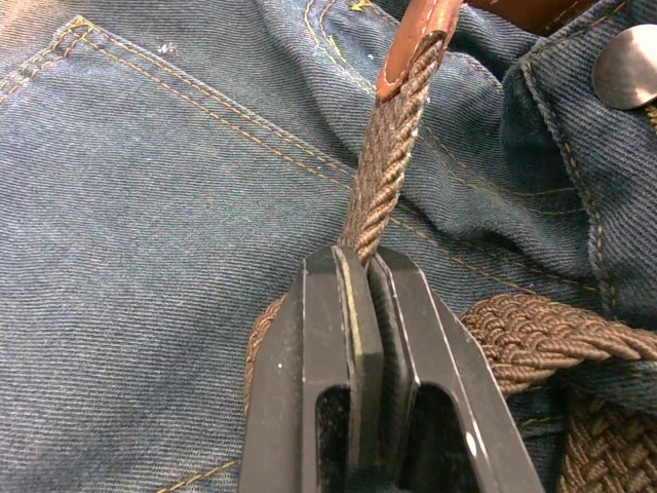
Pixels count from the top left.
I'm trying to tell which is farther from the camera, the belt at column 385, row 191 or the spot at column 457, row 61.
spot at column 457, row 61
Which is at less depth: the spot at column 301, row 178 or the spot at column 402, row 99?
spot at column 402, row 99
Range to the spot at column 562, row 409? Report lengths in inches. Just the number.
3.3
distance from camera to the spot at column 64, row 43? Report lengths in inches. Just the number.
5.9
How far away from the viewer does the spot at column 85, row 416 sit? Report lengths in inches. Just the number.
3.7
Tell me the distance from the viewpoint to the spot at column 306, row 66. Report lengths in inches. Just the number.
5.5
